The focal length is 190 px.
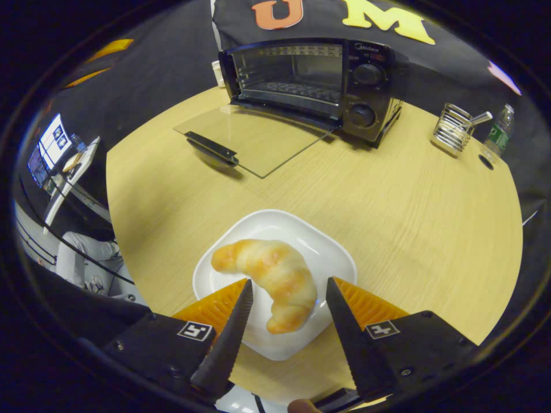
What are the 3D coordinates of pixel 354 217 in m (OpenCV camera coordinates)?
(0.087, 0.014, 0.188)

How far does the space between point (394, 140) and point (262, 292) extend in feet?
1.094

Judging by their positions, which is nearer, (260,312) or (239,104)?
(260,312)

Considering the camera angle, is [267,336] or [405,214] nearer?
[267,336]

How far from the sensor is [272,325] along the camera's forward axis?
4.66 inches

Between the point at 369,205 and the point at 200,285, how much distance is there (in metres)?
0.211

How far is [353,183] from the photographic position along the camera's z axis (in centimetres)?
21.6

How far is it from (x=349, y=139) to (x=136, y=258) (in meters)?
0.396

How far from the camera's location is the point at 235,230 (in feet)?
0.644

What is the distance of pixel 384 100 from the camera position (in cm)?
16.7

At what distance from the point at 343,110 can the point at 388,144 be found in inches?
4.03

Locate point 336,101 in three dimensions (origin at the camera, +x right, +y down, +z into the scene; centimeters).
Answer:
(9.7, -20.1, 24.7)

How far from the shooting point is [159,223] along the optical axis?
0.749 ft

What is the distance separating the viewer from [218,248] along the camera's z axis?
0.606 ft

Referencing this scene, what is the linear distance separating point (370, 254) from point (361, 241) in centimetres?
1.8

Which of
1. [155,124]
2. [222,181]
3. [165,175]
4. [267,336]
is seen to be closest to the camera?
[267,336]

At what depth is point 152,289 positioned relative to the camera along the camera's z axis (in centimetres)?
17.1

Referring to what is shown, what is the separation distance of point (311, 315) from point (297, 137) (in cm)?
28.5

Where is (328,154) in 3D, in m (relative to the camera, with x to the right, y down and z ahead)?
(0.076, -0.088, 0.253)

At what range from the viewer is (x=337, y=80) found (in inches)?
12.53

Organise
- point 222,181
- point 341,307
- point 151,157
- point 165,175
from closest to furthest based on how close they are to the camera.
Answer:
point 341,307 → point 222,181 → point 165,175 → point 151,157

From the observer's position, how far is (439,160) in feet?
0.708

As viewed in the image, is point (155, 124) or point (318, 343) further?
point (155, 124)
